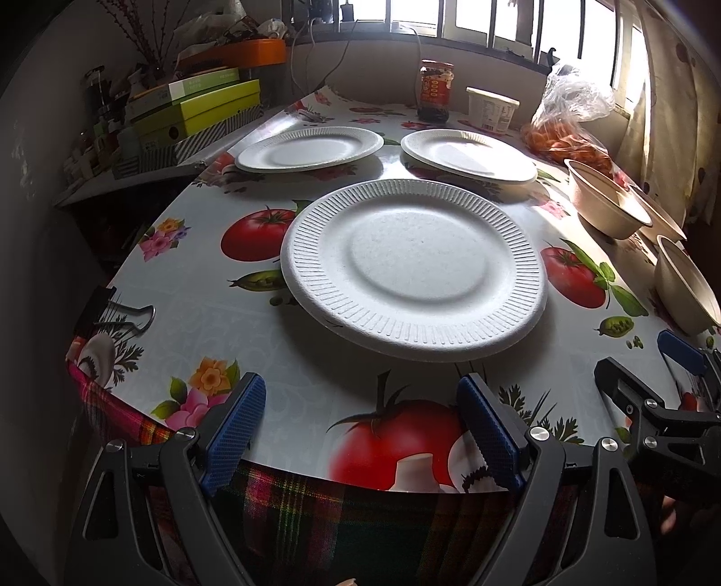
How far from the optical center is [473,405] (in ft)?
0.312

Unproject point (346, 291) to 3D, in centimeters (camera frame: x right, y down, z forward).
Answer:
(-0.7, -0.6, 15.0)

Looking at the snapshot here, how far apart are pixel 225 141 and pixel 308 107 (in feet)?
0.590

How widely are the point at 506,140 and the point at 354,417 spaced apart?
1.894 feet

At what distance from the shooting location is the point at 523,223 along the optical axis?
21.2cm

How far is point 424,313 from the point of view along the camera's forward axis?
0.471 feet

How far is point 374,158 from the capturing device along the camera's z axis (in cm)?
29.3

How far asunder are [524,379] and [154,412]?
19.1cm

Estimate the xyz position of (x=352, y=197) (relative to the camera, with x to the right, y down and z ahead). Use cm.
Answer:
(-0.5, -8.5, 21.3)

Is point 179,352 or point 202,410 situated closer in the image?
point 202,410

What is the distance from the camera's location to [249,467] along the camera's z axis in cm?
9.3

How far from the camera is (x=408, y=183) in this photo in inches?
8.83

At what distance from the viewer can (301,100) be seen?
0.434 m

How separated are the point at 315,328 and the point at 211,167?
0.866 feet

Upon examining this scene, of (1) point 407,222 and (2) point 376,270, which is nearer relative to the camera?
(2) point 376,270

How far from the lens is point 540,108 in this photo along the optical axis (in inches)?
13.83

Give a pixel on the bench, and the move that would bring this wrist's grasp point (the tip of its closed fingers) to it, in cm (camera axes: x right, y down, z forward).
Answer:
[189, 311], offset (-10.4, -2.9, 1.8)

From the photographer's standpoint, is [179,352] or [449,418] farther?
[179,352]

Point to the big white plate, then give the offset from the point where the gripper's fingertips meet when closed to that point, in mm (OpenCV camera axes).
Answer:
(415, 266), offset (35, -57, 39)
